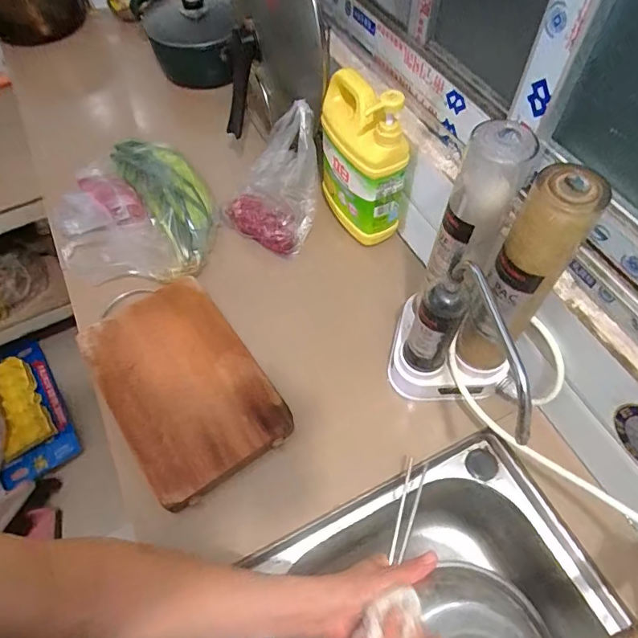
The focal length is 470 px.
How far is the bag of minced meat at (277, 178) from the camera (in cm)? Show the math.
Endpoints: (312, 110), (240, 233)
Physical size: about 21.1 cm
Size in the image = sqrt((312 - 240)^2 + (233 - 110)^2) = 143 px
Distance from the camera = focal length * physical size / size in the image = 470 * 21.1 / 143 = 69.3 cm
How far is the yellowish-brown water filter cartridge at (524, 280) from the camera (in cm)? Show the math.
Endpoints: (585, 167), (466, 365)
Physical size: about 22.6 cm
Size in the image = sqrt((585 - 466)^2 + (365 - 167)^2) = 231 px
Distance from the camera = focal length * physical size / size in the image = 470 * 22.6 / 231 = 46.0 cm
